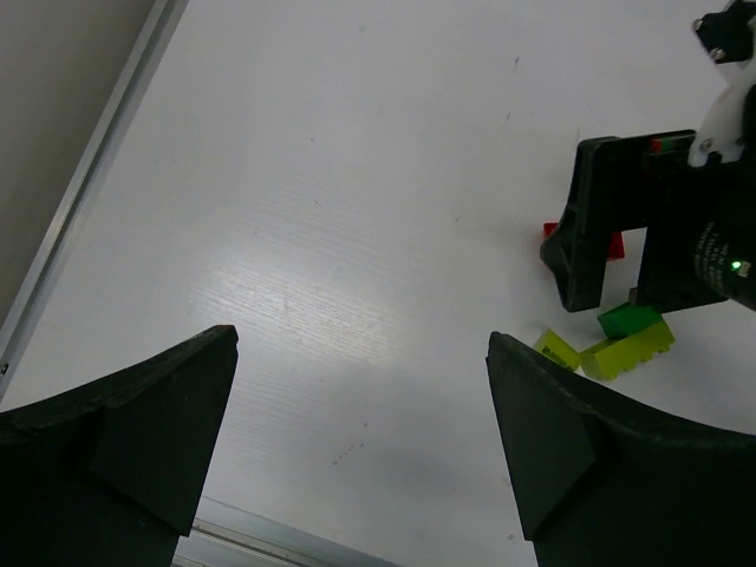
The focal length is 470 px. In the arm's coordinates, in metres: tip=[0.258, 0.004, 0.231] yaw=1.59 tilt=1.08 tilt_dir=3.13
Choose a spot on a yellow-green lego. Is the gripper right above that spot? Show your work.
Yellow-green lego: pixel (549, 345)
Going straight down, the gripper lands at: (352, 364)
Error right in the image ≈ 0.150 m
Error up in the image ≈ 0.015 m
Image right, in the arm's axes = (cos(yaw), sin(yaw)) = (cos(1.59), sin(1.59)) = (-0.019, 1.000)
Image up, in the arm's axes = (-sin(yaw), cos(yaw)) = (-1.000, -0.019)
Move = error right × image right + error up × image up = 0.150 × (-0.019, 1.000) + 0.015 × (-1.000, -0.019) = (-0.018, 0.150) m
Goal = tip + move = (0.258, 0.004) + (-0.018, 0.150) = (0.240, 0.154) m
Length of the move = √((-0.018)² + 0.150²) = 0.151 m
Lined up (within 0.02 m)? 0.151 ≥ 0.02, so no
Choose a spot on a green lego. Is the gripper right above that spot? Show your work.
Green lego: pixel (626, 319)
Going straight down, the gripper lands at: (352, 364)
Error right in the image ≈ 0.207 m
Error up in the image ≈ 0.035 m
Image right, in the arm's axes = (cos(yaw), sin(yaw)) = (cos(1.59), sin(1.59)) = (-0.019, 1.000)
Image up, in the arm's axes = (-sin(yaw), cos(yaw)) = (-1.000, -0.019)
Move = error right × image right + error up × image up = 0.207 × (-0.019, 1.000) + 0.035 × (-1.000, -0.019) = (-0.039, 0.206) m
Goal = tip + move = (0.258, 0.004) + (-0.039, 0.206) = (0.219, 0.210) m
Length of the move = √((-0.039)² + 0.206²) = 0.210 m
Lined up (within 0.02 m)? 0.210 ≥ 0.02, so no
